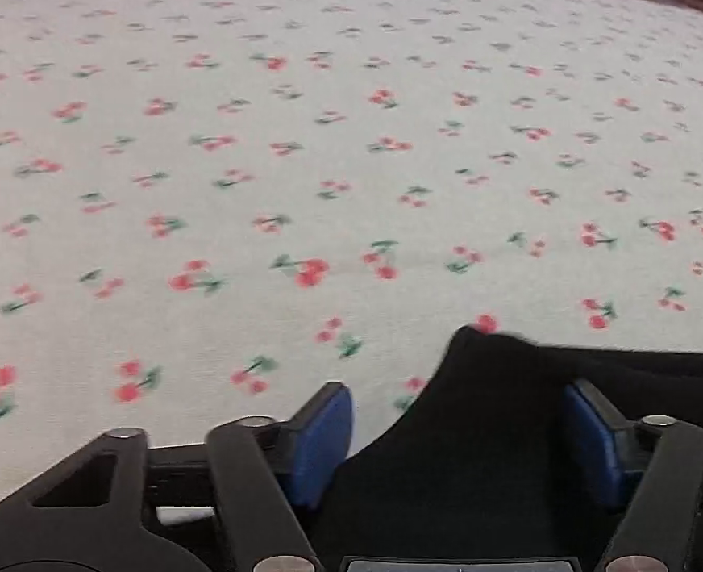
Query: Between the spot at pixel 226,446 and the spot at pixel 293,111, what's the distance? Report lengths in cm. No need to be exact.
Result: 20 cm
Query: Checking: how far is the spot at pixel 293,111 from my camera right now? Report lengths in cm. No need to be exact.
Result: 26 cm
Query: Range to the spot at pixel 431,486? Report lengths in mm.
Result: 136 mm
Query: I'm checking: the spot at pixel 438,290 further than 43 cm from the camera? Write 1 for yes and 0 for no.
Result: 0
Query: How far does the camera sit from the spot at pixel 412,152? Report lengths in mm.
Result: 251 mm
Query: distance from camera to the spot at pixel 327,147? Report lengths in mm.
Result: 247 mm
